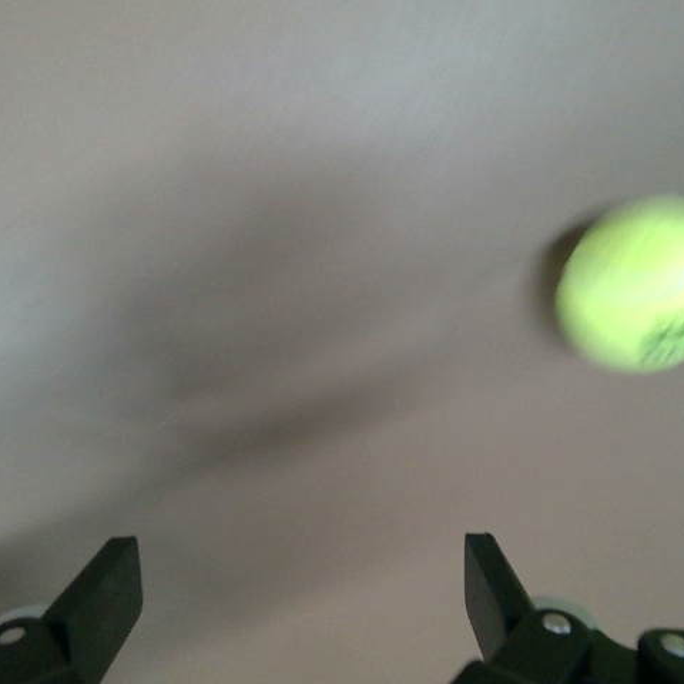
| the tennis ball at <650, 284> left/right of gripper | right |
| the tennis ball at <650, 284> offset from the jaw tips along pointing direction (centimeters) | 7 |
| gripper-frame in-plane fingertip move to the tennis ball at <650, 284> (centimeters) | right 14 / up 8 |
